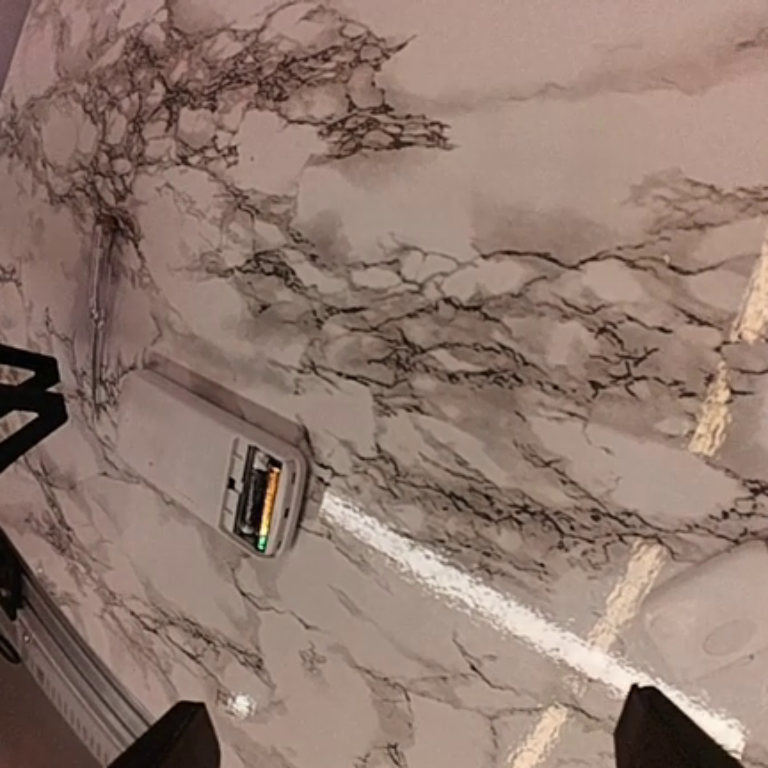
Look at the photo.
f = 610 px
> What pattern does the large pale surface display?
It displays a marble pattern with dark, branching veins.
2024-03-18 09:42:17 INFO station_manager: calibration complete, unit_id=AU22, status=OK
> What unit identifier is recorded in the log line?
The recorded unit identifier is AU22.
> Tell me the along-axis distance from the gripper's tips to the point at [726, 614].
about 2.7 inches
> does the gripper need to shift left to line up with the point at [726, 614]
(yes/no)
no
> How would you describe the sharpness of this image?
Slightly soft and grainy.
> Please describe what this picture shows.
The picture shows a pale handheld device with an open battery compartment lying on a marble-patterned surface, with bright streaks of reflected light and dark gripper tips at the lower edge.
